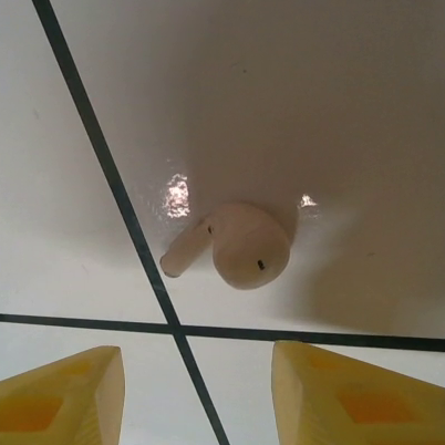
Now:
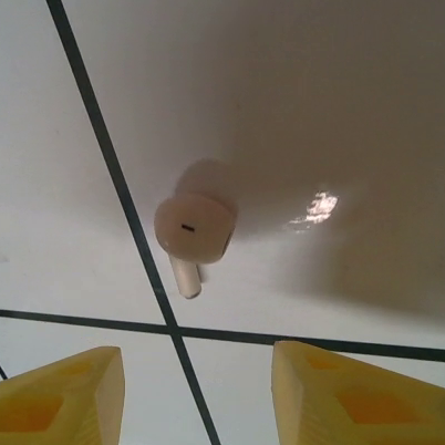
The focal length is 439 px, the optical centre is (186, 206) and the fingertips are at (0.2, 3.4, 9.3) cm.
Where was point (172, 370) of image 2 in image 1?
[175, 368]
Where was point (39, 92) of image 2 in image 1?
[12, 67]
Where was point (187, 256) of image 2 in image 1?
[189, 250]
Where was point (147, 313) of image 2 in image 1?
[147, 312]
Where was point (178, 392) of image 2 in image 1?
[182, 389]
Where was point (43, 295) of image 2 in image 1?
[31, 295]
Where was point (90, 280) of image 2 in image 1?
[82, 279]
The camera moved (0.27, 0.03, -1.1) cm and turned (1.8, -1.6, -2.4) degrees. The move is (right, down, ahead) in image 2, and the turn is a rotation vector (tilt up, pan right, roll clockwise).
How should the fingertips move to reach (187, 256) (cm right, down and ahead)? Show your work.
Match in image 1: (189, 250)
Lens distortion: small
Without the rotation = (189, 250) rotated by (-1.8, 1.6, 2.4) degrees = (199, 264)
Parallax in x = 199 − 187 = 12 px
Pixels from centre = 199 − 186 = 13 px
Depth = (focal length × move right − pixels from centre × move ahead) / parallax = (439 × 0.27 − 13 × (-1.1)) / 12 = (118.53 − (-14.3)) / 12 = 132.83 / 12 = 11.1 cm
Right of the camera = (x − centre x) × depth / focal length = (187 − 186) × 11.1 / 439 = 0.0 cm
Down from the camera = (y − centre y) × depth / focal length = (256 − 206) × 11.1 / 439 = 1.3 cm
Offset = (right, down, depth) − fingertips = (0.0, 1.3, 11.1) − (0.2, 3.4, 9.3) = (-0.2, -2.1, 1.8) cm
Between the fingers? no
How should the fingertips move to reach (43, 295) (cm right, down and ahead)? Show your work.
Match in image 1: (31, 295)
Lens distortion: small
Without the rotation = (31, 295) rotated by (-1.8, 1.6, 2.4) degrees = (40, 302)
Parallax in y = 302 − 295 = 7 px, too small to triangulate
Depth ≈ 14.9 cm
Right of the camera = (x − centre x) × depth / focal length = (43 − 186) × 14.9 / 439 = -4.9 cm
Down from the camera = (y − centre y) × depth / focal length = (295 − 206) × 14.9 / 439 = 3.0 cm
Offset = (right, down, depth) − fingertips = (-4.9, 3.0, 14.9) − (0.2, 3.4, 9.3) = (-5.1, -0.4, 5.6) cm
Between the fingers? no
